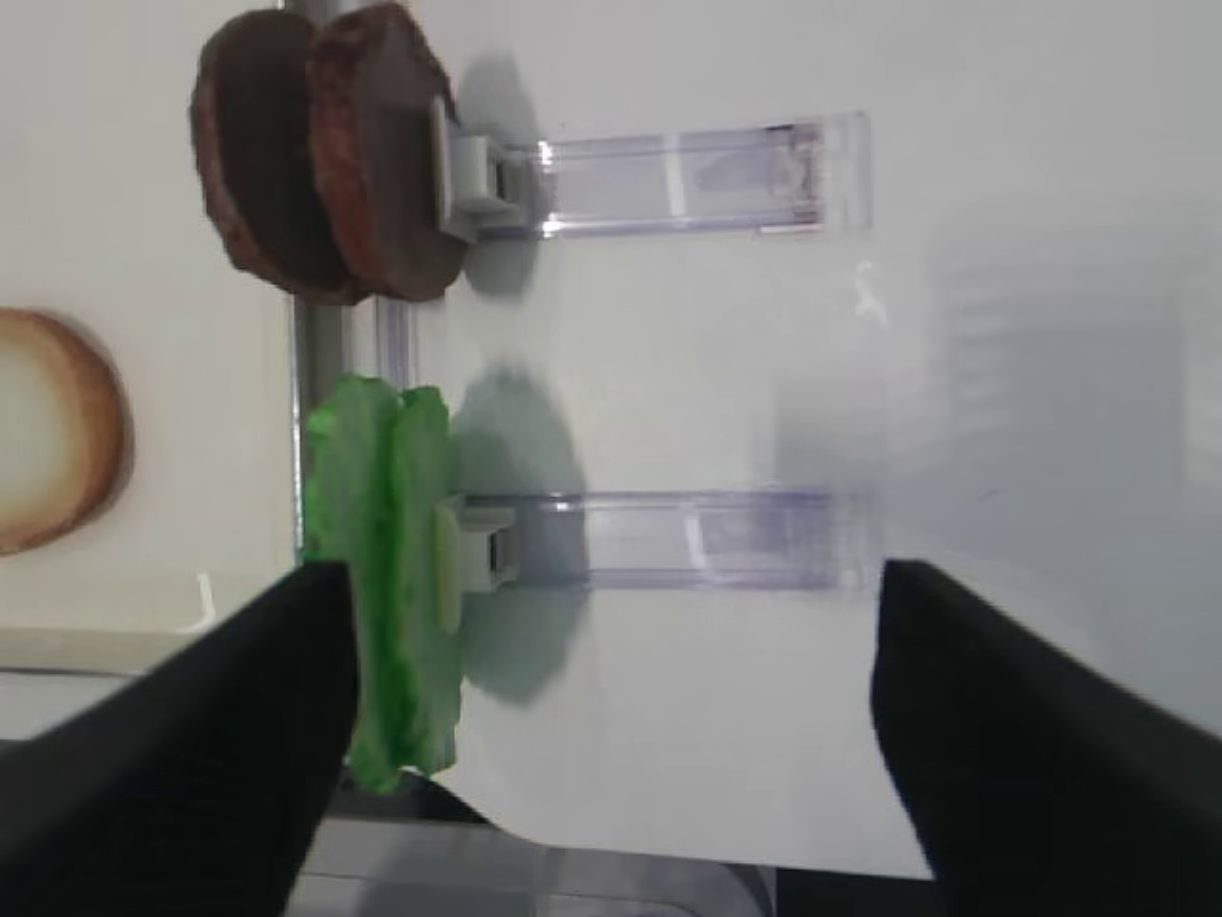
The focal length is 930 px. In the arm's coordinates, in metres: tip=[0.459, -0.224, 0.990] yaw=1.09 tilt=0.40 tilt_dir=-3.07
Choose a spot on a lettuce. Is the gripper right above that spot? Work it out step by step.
Lettuce: pixel (392, 575)
Going straight down, the gripper lands at: (739, 480)
Gap right in the image ≈ -0.083 m
Gap up in the image ≈ -0.020 m
Image right, in the arm's axes = (cos(yaw), sin(yaw)) = (cos(1.09), sin(1.09)) = (0.462, 0.887)
Image up, in the arm's axes = (-sin(yaw), cos(yaw)) = (-0.887, 0.462)
Move = gap right × image right + gap up × image up = -0.083 × (0.462, 0.887) + (-0.020) × (-0.887, 0.462) = (-0.021, -0.083) m
New position = tip + move = (0.459, -0.224) + (-0.021, -0.083) = (0.438, -0.307) m
Length of the move = √((-0.021)² + (-0.083)²) = 0.086 m
Lined up (within 0.02 m)? 0.086 ≥ 0.02, so no
